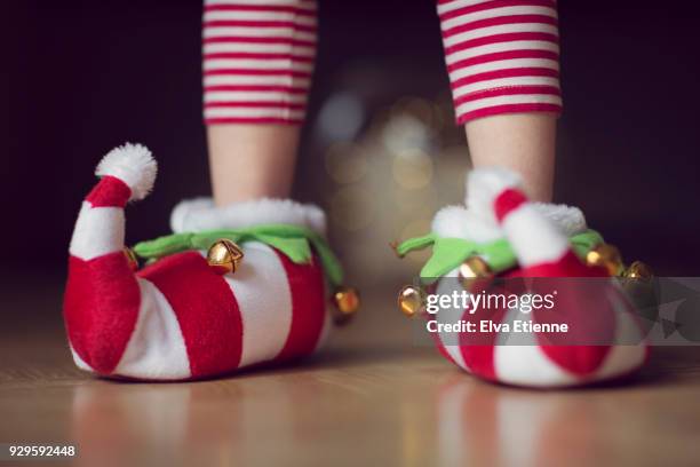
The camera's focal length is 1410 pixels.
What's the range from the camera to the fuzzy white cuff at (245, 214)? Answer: 99.3 centimeters
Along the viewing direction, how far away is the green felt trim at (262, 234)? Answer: 98.6 centimeters
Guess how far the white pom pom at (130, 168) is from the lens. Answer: 89.8 centimeters
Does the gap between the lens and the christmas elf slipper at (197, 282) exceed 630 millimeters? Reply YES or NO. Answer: YES
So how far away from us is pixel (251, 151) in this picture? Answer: 103.3 centimeters
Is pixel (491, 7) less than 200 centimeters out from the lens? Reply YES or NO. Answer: YES
